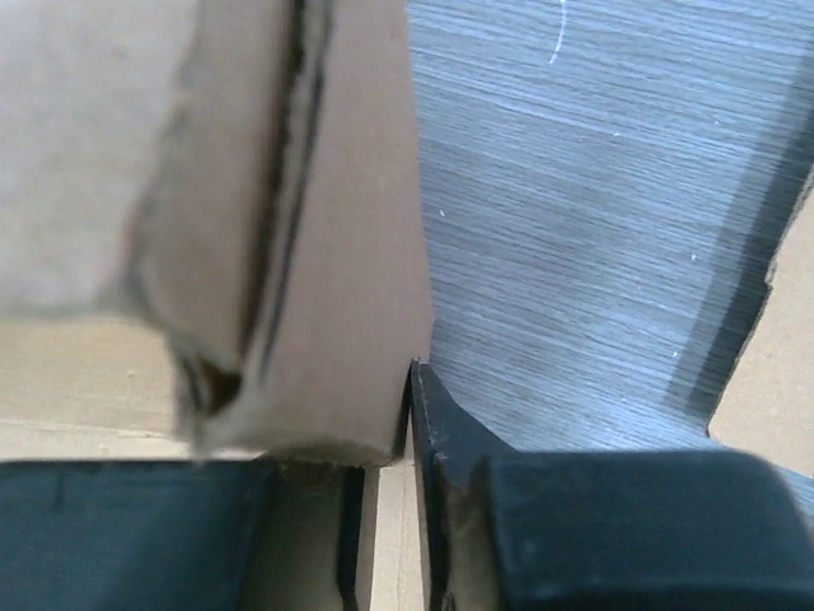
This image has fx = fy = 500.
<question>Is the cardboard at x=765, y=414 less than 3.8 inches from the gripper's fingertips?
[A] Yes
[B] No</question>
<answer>B</answer>
